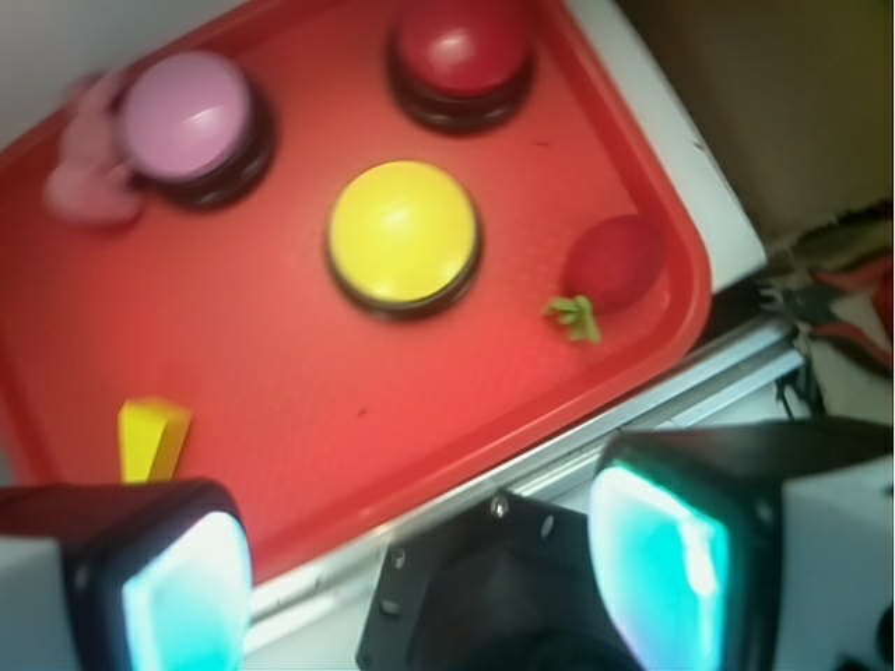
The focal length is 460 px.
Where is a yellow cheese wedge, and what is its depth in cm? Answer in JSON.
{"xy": [154, 425], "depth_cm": 23.9}
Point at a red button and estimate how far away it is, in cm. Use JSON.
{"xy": [464, 48], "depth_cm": 23.7}
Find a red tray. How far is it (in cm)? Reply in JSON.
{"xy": [340, 415], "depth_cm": 26.1}
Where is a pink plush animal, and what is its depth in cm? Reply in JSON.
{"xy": [88, 189], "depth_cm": 24.6}
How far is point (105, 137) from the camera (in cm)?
24.7
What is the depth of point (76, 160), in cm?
24.4
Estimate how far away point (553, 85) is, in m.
0.268
